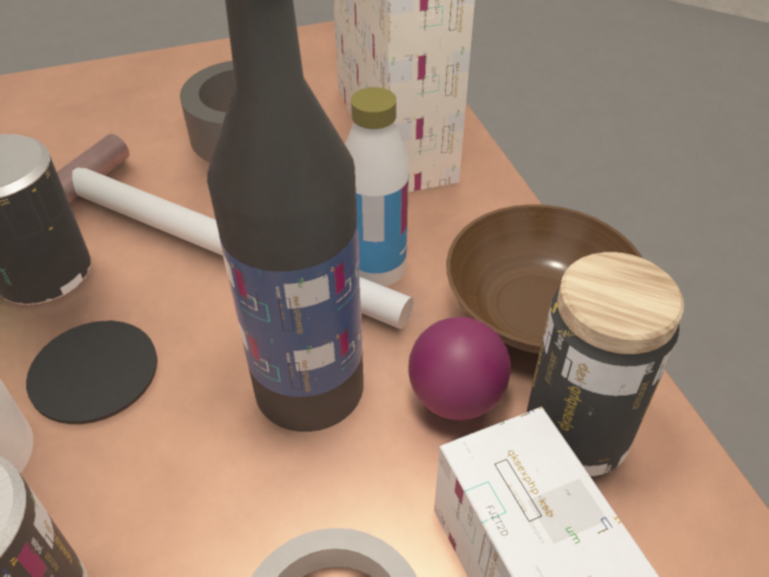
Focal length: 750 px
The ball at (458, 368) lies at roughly 45.5 centimetres from the camera.
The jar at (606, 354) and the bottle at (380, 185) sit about 20.2 centimetres from each other.
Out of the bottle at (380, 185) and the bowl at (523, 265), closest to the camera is the bottle.
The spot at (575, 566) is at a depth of 35.5 centimetres.
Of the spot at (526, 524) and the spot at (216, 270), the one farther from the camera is the spot at (216, 270).
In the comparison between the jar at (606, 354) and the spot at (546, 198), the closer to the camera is the jar at (606, 354).
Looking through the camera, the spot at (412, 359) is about 47.7 centimetres away.
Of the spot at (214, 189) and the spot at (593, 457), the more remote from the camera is the spot at (593, 457).
